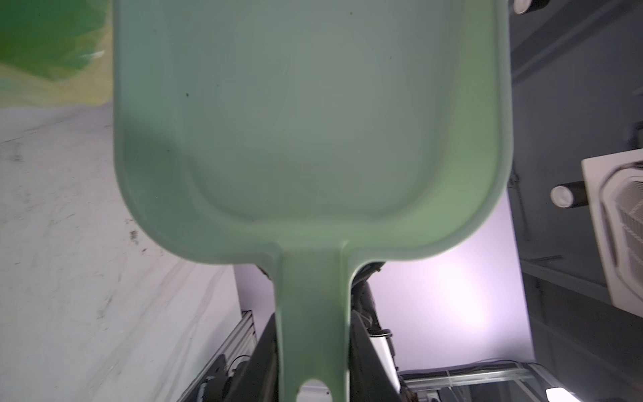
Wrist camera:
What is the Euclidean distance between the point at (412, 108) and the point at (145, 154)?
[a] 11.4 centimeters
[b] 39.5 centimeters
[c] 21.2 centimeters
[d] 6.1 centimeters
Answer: [a] 11.4 centimeters
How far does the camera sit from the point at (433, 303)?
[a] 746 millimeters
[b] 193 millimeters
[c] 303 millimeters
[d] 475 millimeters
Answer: [a] 746 millimeters
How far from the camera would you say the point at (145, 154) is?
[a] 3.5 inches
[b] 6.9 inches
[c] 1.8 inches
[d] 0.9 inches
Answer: [a] 3.5 inches
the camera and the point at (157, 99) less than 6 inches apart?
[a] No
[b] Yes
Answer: [b] Yes
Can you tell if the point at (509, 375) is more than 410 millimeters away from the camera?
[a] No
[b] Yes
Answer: [b] Yes
